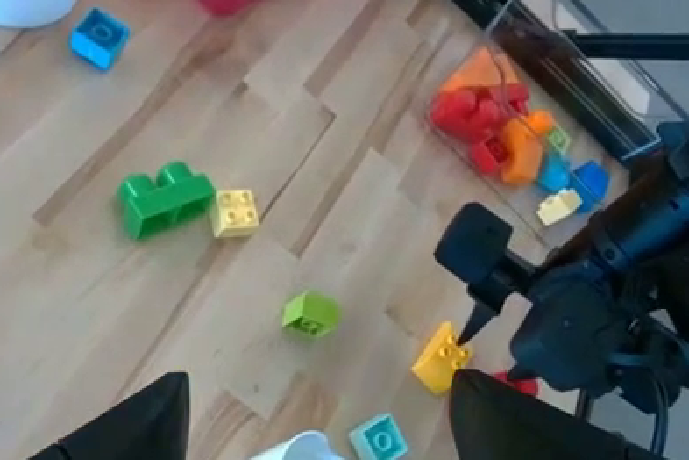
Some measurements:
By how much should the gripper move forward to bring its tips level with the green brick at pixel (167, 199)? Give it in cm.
30.4
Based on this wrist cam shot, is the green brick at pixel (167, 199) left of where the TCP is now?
Yes.
